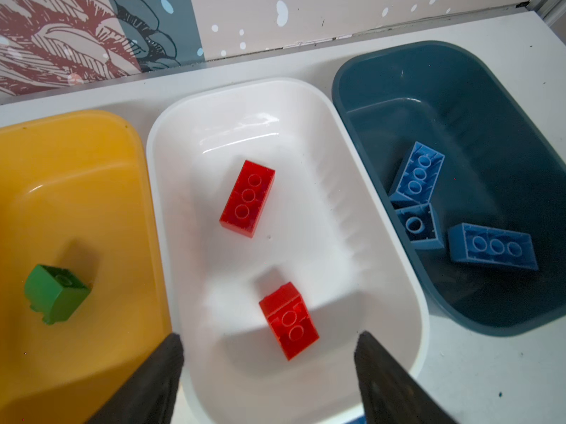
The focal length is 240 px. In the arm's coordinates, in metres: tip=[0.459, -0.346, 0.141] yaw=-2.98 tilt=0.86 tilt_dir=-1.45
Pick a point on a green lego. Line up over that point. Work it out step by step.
Green lego: at (55, 292)
Spot straight below the gripper: (258, 327)
Error right in the image ~ -0.156 m
Error up in the image ~ 0.025 m
Image right, in the arm's axes = (cos(yaw), sin(yaw)) = (cos(-2.98), sin(-2.98)) = (-0.987, -0.161)
Image up, in the arm's axes = (-sin(yaw), cos(yaw)) = (0.161, -0.987)
Move = error right * image right + error up * image up = -0.156 * (-0.987, -0.161) + 0.025 * (0.161, -0.987) = (0.158, 0.000) m
Goal = tip + move = (0.459, -0.346) + (0.158, 0.000) = (0.617, -0.346) m
Distance to move = sqrt(0.158**2 + 0.000**2) = 0.158 m
Lined up already (within 0.02 m)? 0.158 >= 0.02, so no
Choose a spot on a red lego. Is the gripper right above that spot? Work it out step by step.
Red lego: at (284, 308)
Spot straight below the gripper: (258, 327)
Error right in the image ~ 0.020 m
Error up in the image ~ 0.014 m
Image right, in the arm's axes = (cos(yaw), sin(yaw)) = (cos(-2.98), sin(-2.98)) = (-0.987, -0.161)
Image up, in the arm's axes = (-sin(yaw), cos(yaw)) = (0.161, -0.987)
Move = error right * image right + error up * image up = 0.020 * (-0.987, -0.161) + 0.014 * (0.161, -0.987) = (-0.017, -0.017) m
Goal = tip + move = (0.459, -0.346) + (-0.017, -0.017) = (0.442, -0.363) m
Distance to move = sqrt((-0.017)**2 + (-0.017)**2) = 0.024 m
Lined up (within 0.02 m)? 0.024 >= 0.02, so no
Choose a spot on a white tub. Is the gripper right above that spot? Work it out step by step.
White tub: at (324, 243)
Spot straight below the gripper: (258, 327)
Error right in the image ~ 0.064 m
Error up in the image ~ 0.070 m
Image right, in the arm's axes = (cos(yaw), sin(yaw)) = (cos(-2.98), sin(-2.98)) = (-0.987, -0.161)
Image up, in the arm's axes = (-sin(yaw), cos(yaw)) = (0.161, -0.987)
Move = error right * image right + error up * image up = 0.064 * (-0.987, -0.161) + 0.070 * (0.161, -0.987) = (-0.052, -0.079) m
Goal = tip + move = (0.459, -0.346) + (-0.052, -0.079) = (0.407, -0.425) m
Distance to move = sqrt((-0.052)**2 + (-0.079)**2) = 0.095 m
Lined up (within 0.02 m)? 0.095 >= 0.02, so no
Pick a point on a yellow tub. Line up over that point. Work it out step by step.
Yellow tub: at (41, 195)
Spot straight below the gripper: (258, 327)
Error right in the image ~ -0.218 m
Error up in the image ~ 0.112 m
Image right, in the arm's axes = (cos(yaw), sin(yaw)) = (cos(-2.98), sin(-2.98)) = (-0.987, -0.161)
Image up, in the arm's axes = (-sin(yaw), cos(yaw)) = (0.161, -0.987)
Move = error right * image right + error up * image up = -0.218 * (-0.987, -0.161) + 0.112 * (0.161, -0.987) = (0.233, -0.075) m
Goal = tip + move = (0.459, -0.346) + (0.233, -0.075) = (0.692, -0.421) m
Distance to move = sqrt(0.233**2 + (-0.075)**2) = 0.245 m
Lined up already (within 0.02 m)? 0.245 >= 0.02, so no
